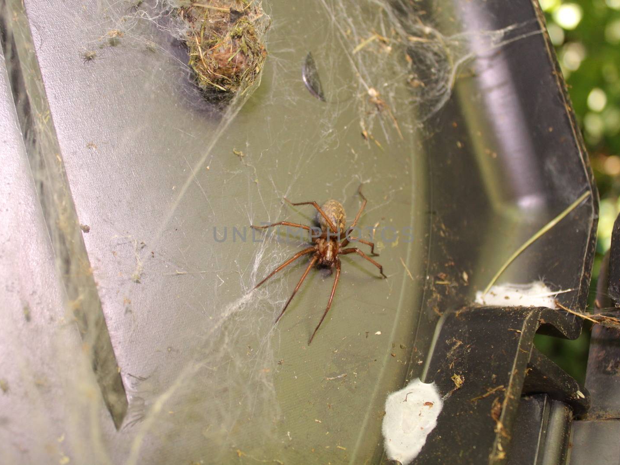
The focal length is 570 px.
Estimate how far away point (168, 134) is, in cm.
11.4
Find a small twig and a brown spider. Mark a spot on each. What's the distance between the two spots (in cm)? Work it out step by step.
Small twig: pixel (535, 238), depth ≈ 14.6 cm
Brown spider: pixel (325, 246), depth ≈ 13.0 cm
Gap in the image plane ≈ 5.4 cm
Depth gap = 14.6 - 13.0 = 1.6 cm
Straight-line distance = √(gap in the image plane² + depth gap²) = √(5.4² + 1.6²) = 5.6 cm
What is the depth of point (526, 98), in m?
0.147
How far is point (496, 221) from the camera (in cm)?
14.9
